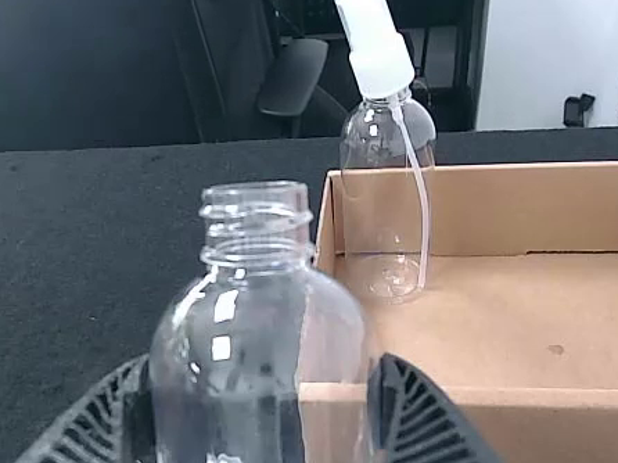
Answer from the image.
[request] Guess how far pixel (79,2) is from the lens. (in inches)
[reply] 28.0 inches
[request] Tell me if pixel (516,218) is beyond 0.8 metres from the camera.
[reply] No
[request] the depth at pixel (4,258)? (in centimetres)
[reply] 40.4 centimetres
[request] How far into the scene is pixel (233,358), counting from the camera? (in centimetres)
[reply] 10.8 centimetres
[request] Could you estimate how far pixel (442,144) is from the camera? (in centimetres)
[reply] 45.5 centimetres
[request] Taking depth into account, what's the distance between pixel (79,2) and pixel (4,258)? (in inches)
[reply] 16.4 inches
